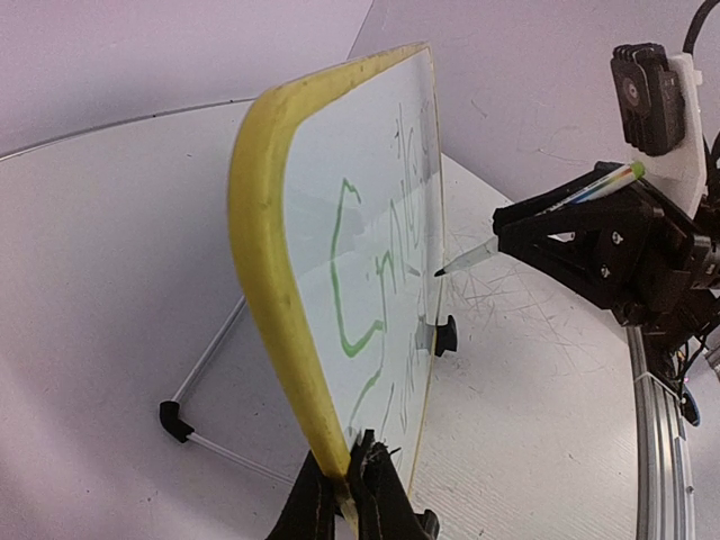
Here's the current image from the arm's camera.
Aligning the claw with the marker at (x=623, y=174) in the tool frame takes 0.146 meters to the right and 0.058 meters up.
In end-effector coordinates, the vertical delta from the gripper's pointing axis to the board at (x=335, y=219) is 0.062 meters up.
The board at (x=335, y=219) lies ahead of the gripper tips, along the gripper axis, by 0.011 meters.
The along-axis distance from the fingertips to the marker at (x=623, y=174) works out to 0.109 meters.
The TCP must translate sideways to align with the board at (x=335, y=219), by 0.003 meters to the left.
